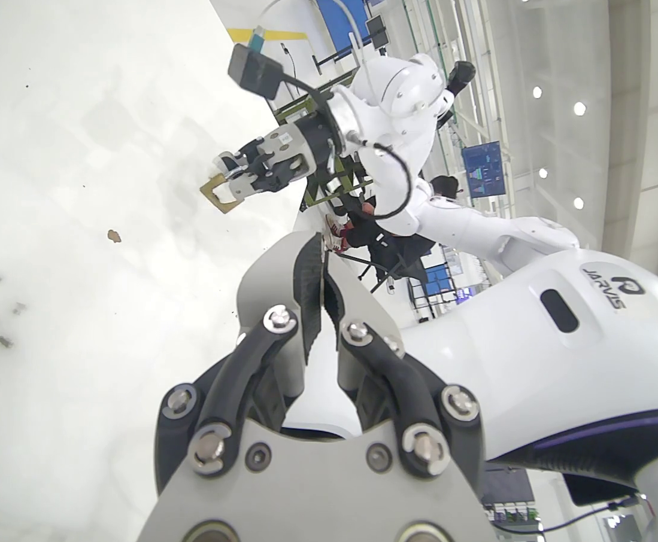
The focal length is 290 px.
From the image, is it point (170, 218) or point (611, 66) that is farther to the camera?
point (611, 66)

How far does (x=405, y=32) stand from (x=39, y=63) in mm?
6226

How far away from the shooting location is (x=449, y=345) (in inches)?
16.38

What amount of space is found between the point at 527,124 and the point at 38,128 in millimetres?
6301

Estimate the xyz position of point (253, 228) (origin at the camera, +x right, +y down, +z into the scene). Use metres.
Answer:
(-0.134, -0.076, 0.502)

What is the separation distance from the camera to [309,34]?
4035 millimetres

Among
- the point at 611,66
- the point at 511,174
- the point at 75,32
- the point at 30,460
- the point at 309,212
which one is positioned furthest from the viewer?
the point at 511,174

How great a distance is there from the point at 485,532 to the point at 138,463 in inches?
11.60

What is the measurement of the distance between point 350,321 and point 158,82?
0.461 meters

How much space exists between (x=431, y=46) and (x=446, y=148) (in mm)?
1802

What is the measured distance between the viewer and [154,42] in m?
0.376

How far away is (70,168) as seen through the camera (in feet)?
0.800

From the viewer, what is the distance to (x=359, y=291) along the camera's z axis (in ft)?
0.357

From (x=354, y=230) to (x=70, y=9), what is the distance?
229.5cm

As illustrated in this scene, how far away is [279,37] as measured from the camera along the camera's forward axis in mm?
2870

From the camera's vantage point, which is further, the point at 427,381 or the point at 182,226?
the point at 182,226

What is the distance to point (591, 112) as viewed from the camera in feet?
11.826

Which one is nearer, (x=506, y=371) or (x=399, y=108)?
(x=399, y=108)

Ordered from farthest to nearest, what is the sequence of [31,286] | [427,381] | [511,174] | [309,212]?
[511,174] → [309,212] → [31,286] → [427,381]

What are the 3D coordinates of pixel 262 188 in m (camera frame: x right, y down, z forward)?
(-0.076, -0.095, 0.321)

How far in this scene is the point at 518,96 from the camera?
4.536 meters

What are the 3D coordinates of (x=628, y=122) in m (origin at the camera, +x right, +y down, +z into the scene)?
(3.753, -1.835, 3.211)

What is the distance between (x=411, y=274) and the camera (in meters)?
2.657
